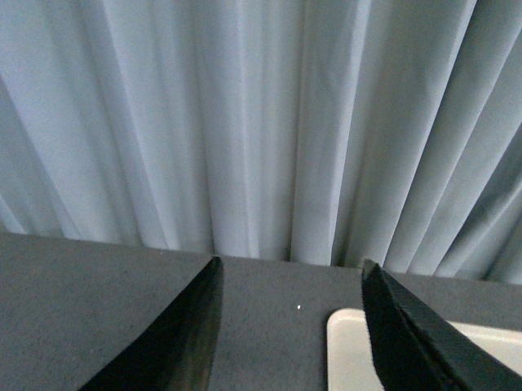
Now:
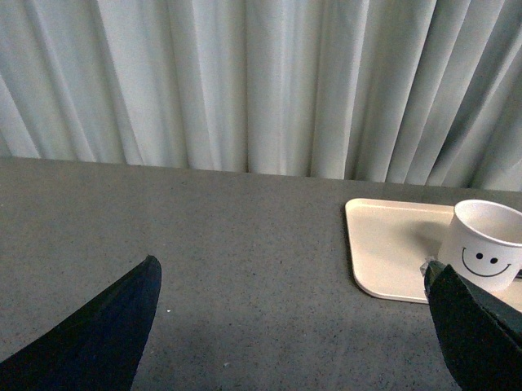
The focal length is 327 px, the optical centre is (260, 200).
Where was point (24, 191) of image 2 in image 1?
out of view
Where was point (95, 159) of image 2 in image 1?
[24, 229]
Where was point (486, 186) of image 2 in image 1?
[512, 279]
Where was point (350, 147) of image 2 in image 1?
[338, 228]
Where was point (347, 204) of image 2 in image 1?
[330, 318]
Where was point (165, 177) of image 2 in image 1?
[107, 259]
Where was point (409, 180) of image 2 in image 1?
[413, 269]
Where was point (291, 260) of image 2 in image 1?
out of view
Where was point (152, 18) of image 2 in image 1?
[78, 69]
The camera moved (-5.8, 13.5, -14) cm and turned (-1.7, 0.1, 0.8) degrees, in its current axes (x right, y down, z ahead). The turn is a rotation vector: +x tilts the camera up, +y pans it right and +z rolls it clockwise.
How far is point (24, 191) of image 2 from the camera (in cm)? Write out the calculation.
Match in image 1: out of view, so can't triangulate
Depth ≈ 62.0 cm
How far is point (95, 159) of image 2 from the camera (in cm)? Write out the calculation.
Match in image 1: (24, 229)
Lens distortion: small
With the camera's turn undone = (24, 229) rotated by (1.7, -0.1, -0.8) degrees = (24, 223)
Disparity in x = 24 - 95 = -71 px
Pixels from centre = 24 - 260 = -236 px
Depth = (focal length · move right - pixels from centre · move ahead) / disparity = (327 · (-5.8) - (-236) · (-14)) / (-71) = (-1896.6 - 3304) / (-71) = -5200.6 / (-71) = 73.2 cm
